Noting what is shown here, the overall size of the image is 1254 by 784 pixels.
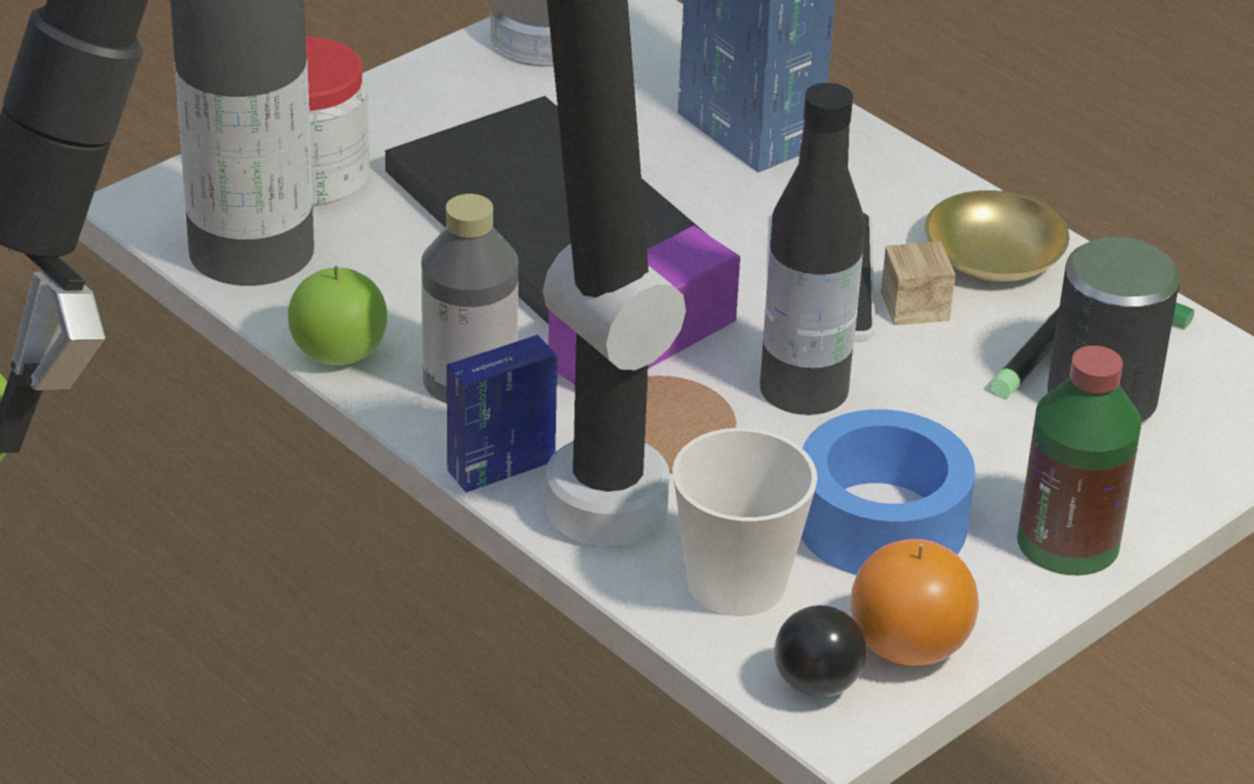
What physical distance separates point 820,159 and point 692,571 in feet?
0.894

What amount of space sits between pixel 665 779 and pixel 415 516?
1.349ft

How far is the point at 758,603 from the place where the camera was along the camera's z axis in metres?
1.840

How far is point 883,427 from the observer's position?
1919 millimetres

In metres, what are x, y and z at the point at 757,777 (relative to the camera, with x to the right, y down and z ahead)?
(0.113, 0.333, 2.618)

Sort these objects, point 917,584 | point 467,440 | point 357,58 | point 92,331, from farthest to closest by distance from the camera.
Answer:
point 357,58
point 467,440
point 917,584
point 92,331

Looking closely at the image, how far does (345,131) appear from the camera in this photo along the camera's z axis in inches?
84.19

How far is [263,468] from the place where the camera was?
292.2 centimetres

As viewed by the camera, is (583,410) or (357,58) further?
(357,58)

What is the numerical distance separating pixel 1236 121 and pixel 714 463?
1764 mm

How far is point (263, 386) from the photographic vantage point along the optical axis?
3022 millimetres

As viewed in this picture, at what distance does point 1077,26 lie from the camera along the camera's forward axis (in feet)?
11.833

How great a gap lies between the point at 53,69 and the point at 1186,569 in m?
0.833

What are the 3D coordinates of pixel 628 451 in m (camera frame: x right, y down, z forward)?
(0.001, 0.036, 1.863)

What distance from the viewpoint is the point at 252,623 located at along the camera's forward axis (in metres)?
2.751

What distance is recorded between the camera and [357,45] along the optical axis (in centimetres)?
352.5

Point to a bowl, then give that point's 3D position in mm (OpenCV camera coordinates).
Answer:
[997, 234], at (265, -112, 2162)

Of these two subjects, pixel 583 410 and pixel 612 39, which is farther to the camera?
pixel 583 410
